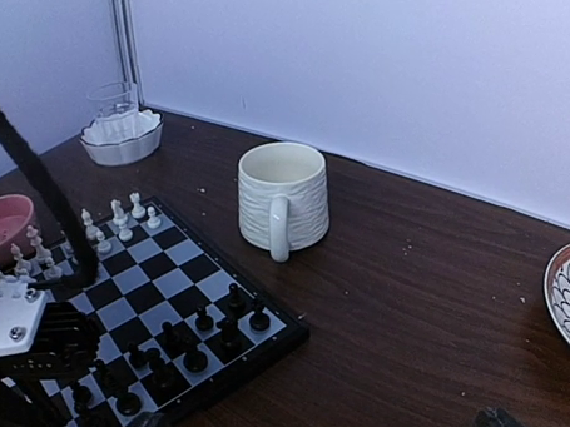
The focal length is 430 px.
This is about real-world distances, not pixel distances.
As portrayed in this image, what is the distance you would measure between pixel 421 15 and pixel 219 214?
1.172 ft

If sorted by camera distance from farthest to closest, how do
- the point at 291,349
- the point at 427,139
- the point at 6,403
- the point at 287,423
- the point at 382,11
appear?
the point at 427,139
the point at 382,11
the point at 291,349
the point at 287,423
the point at 6,403

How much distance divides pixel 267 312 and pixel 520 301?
0.251m

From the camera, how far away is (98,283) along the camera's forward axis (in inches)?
15.62

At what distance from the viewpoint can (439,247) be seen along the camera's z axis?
45.1 cm

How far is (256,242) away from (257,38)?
1.188ft

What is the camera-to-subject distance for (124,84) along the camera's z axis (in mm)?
862

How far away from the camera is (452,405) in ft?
0.966

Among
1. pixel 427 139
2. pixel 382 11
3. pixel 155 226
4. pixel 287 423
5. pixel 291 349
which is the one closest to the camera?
pixel 287 423

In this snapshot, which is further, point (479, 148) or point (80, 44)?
point (80, 44)

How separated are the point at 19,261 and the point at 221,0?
501mm

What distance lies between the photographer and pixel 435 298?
0.389 meters

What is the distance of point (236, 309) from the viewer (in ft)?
1.203

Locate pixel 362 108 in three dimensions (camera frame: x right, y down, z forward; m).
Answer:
(0.112, -0.153, 0.597)

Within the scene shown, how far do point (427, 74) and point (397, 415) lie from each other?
0.418m

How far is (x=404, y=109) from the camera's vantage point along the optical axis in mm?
560

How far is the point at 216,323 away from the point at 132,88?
68.2cm

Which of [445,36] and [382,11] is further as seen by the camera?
[382,11]

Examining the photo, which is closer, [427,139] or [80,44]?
[427,139]

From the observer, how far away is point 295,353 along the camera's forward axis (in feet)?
1.136

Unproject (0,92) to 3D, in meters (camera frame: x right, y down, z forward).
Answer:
(-0.515, -0.215, 0.628)

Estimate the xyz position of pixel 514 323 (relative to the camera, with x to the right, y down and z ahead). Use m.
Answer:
(0.216, 0.106, 0.353)

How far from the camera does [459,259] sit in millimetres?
431
